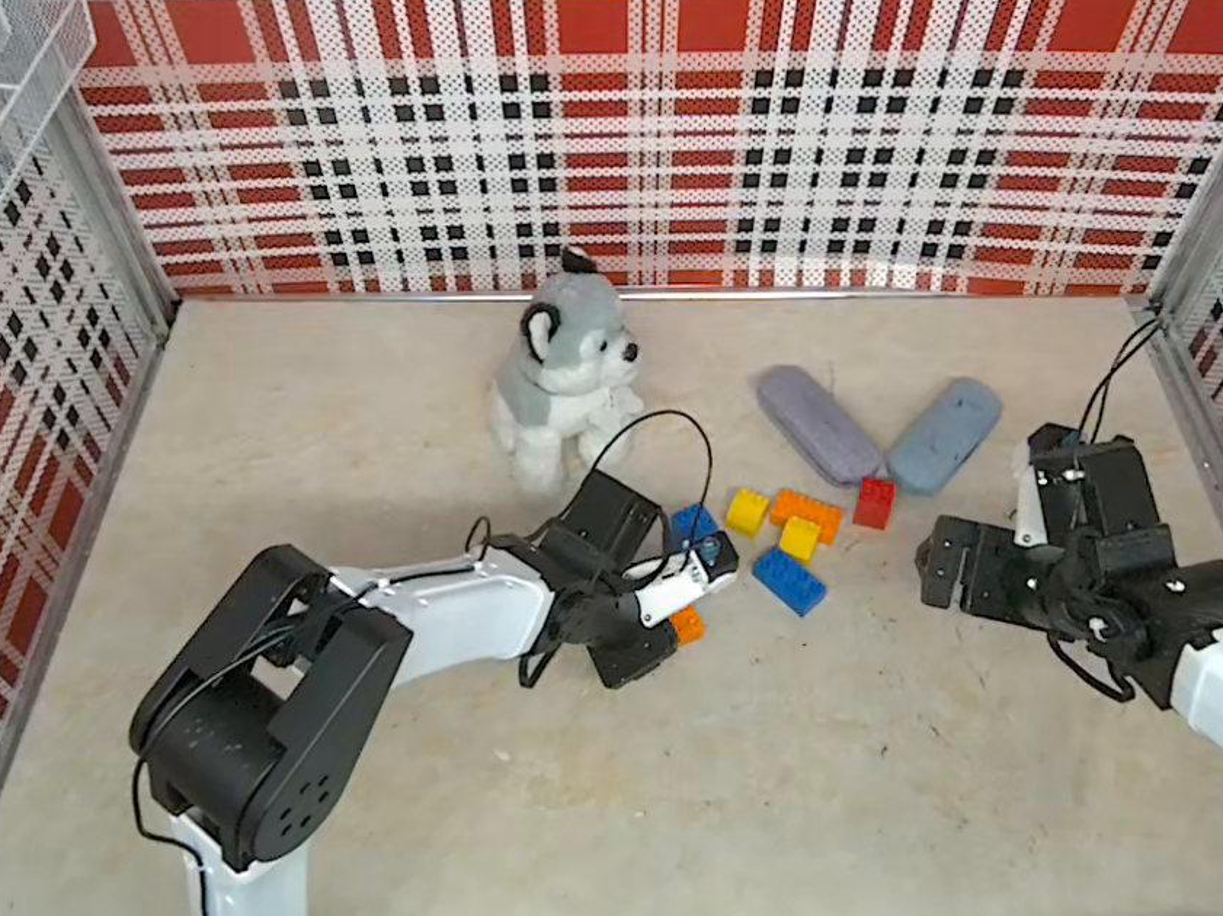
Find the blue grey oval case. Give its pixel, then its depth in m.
(961, 413), 1.090 m
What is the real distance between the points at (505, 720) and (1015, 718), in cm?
43.9
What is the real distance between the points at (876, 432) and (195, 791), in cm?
78.0
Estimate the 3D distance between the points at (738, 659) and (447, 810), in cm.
28.2
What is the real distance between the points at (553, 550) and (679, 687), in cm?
23.6
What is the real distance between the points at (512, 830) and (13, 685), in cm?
49.8
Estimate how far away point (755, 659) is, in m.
0.955
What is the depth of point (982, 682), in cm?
93.8
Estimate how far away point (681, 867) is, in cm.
84.0
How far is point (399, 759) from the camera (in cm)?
90.0
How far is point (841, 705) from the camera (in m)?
0.927
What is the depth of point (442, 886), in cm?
83.6
